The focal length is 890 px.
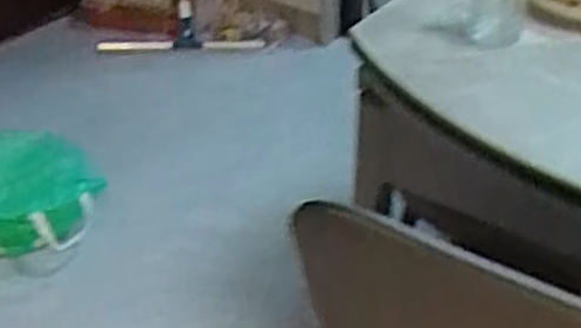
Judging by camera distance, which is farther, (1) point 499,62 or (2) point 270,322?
(2) point 270,322

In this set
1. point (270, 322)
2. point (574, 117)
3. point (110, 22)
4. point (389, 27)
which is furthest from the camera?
point (110, 22)

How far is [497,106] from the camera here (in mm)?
1029

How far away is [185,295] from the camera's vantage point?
72.35 inches

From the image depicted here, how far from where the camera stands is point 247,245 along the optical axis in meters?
1.944

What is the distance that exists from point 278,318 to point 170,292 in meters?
0.228

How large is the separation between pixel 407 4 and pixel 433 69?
160mm

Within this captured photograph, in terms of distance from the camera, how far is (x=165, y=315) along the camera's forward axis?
1.805m

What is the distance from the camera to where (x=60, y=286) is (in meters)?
1.831

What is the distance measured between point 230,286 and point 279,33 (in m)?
1.007

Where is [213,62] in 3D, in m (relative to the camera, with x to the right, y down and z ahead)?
(-0.224, -0.295, 2.594)

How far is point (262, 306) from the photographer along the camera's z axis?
1.823 m

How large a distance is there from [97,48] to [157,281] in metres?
0.948

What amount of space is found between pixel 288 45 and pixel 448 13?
1.435 metres

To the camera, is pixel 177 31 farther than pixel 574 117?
Yes

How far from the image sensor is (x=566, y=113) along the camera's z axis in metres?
1.015

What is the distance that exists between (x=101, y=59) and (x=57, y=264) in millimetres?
821

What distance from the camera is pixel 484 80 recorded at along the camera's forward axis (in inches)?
42.24

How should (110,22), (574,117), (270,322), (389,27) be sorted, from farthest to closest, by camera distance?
1. (110,22)
2. (270,322)
3. (389,27)
4. (574,117)

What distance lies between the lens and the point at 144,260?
1867 millimetres

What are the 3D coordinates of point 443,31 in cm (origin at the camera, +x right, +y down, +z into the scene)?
(19.5, -16.9, 111.8)

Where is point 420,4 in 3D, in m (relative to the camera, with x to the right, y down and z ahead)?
(0.174, -0.214, 1.173)

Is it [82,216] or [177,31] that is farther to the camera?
[177,31]
